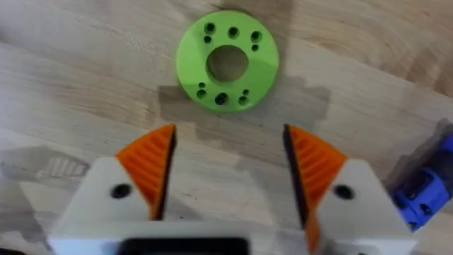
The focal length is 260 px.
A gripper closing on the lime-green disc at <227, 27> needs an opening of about 3 inches.
